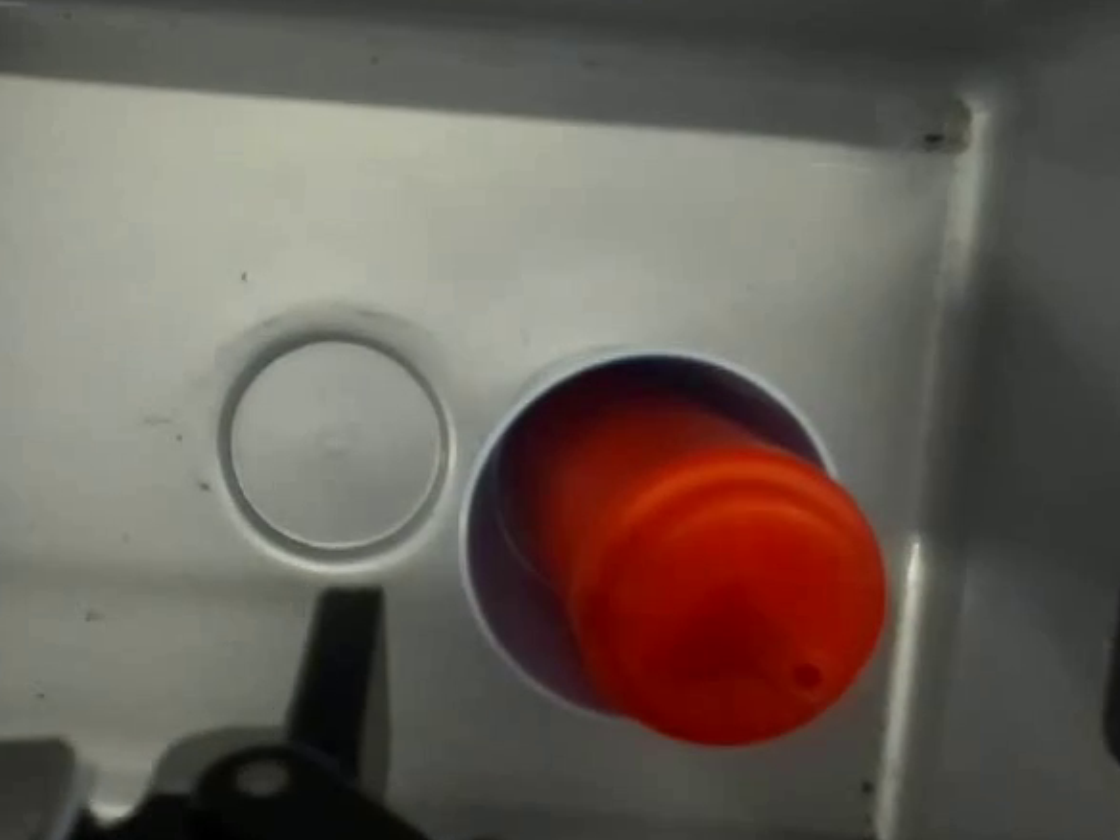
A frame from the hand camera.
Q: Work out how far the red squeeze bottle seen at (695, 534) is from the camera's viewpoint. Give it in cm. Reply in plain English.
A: The red squeeze bottle seen at (695, 534) lies at roughly 14.9 cm from the camera.
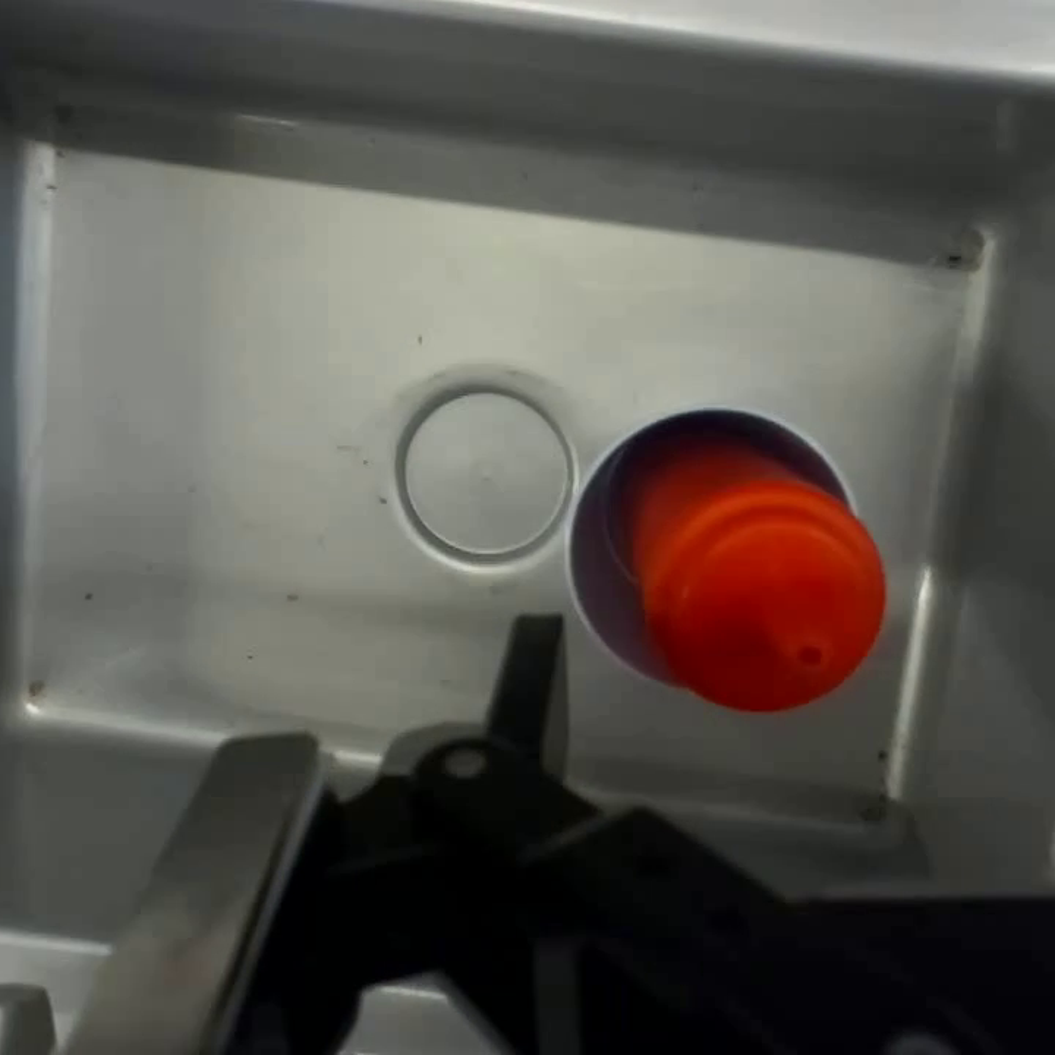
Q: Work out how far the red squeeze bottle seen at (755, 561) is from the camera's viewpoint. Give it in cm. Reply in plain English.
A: The red squeeze bottle seen at (755, 561) lies at roughly 14.7 cm from the camera.
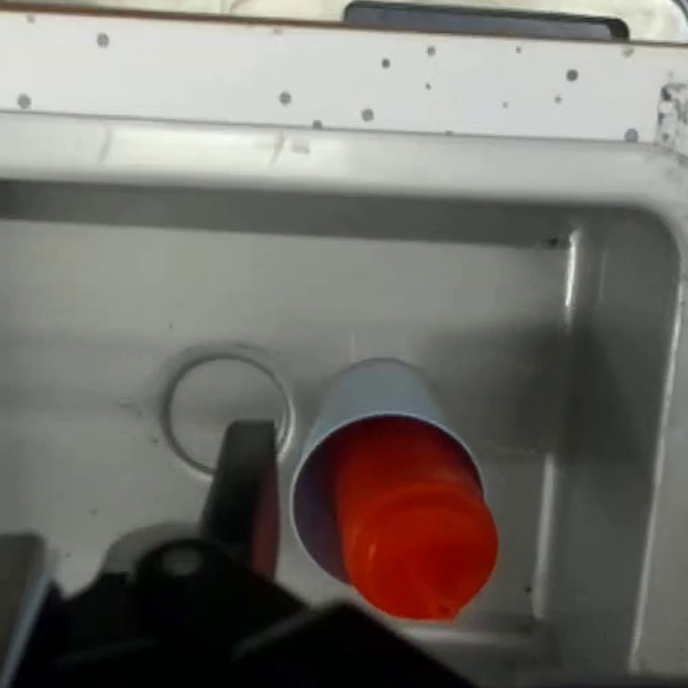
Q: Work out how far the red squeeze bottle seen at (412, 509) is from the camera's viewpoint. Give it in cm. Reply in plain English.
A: The red squeeze bottle seen at (412, 509) lies at roughly 22.3 cm from the camera.
